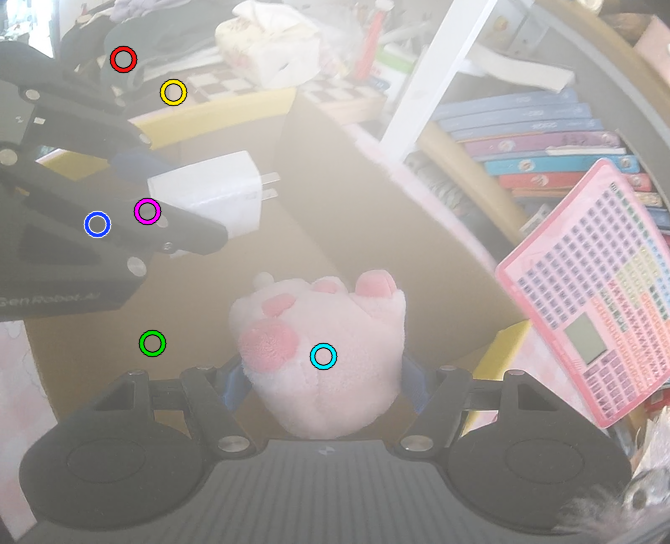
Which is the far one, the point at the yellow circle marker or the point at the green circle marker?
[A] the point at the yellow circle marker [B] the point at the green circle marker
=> A
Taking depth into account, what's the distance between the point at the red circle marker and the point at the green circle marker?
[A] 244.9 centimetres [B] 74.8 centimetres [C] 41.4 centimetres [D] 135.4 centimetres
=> C
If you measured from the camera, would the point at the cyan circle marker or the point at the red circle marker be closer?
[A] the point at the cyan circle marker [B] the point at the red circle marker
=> A
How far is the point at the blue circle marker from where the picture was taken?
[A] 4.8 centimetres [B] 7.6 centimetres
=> B
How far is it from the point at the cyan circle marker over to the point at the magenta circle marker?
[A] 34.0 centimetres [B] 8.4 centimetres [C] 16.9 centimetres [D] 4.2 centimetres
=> B
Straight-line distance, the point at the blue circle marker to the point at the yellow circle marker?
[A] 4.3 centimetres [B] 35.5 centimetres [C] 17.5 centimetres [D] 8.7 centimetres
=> B
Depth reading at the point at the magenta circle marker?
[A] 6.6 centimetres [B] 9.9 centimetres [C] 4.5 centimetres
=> B
